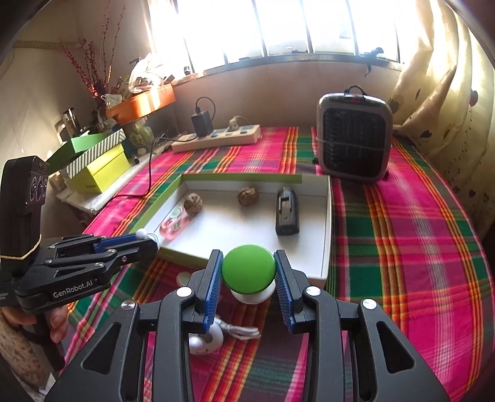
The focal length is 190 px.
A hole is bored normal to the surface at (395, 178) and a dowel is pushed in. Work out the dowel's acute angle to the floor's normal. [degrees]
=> 0 deg
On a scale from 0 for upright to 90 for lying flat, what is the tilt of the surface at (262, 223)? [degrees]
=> 90 deg
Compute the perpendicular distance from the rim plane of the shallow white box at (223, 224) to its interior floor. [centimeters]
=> 3.2 centimeters
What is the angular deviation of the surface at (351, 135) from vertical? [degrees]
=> 6 deg
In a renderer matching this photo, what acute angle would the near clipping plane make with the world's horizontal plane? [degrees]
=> 52 deg
